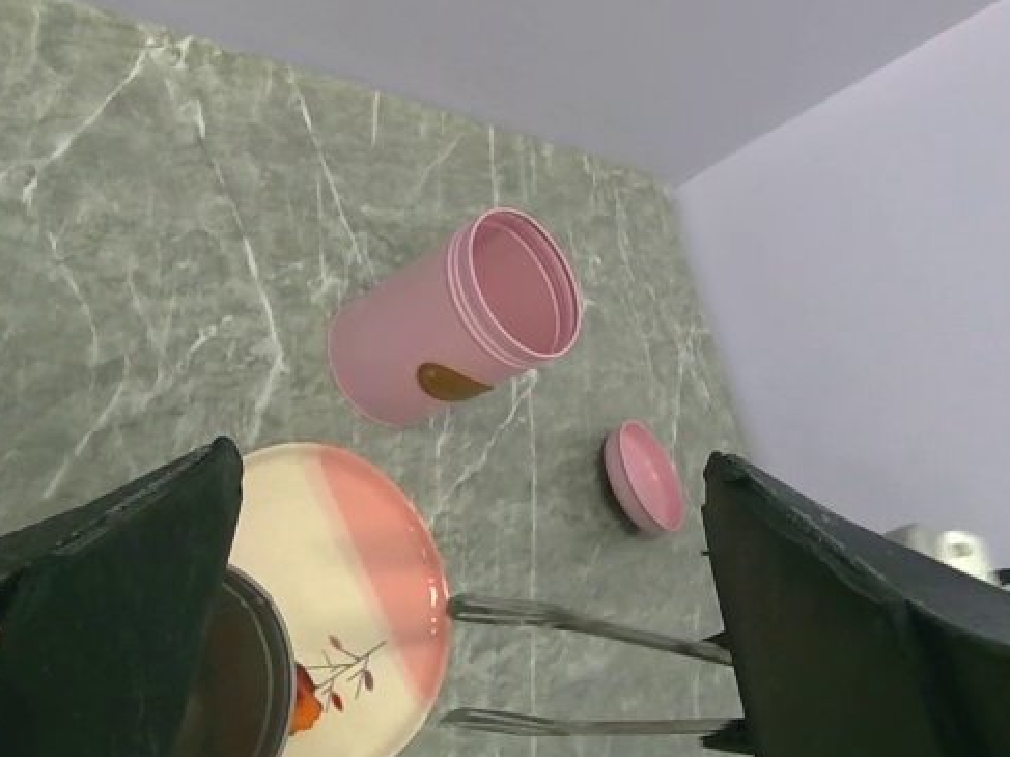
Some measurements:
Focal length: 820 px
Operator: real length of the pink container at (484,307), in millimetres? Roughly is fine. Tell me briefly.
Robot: 186 millimeters or so.
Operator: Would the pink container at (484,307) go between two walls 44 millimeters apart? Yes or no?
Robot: No.
